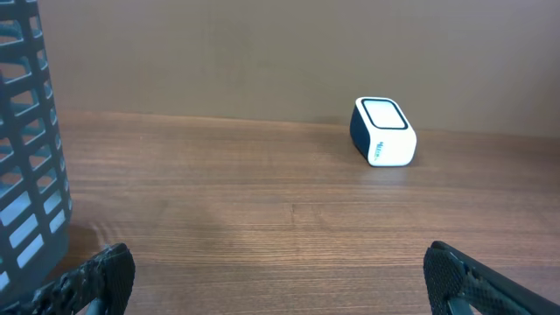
Would the scanner make it through a 30 cm-wide passage?
yes

What's the camera's distance to the large grey plastic basket (cm)?
19.9 cm

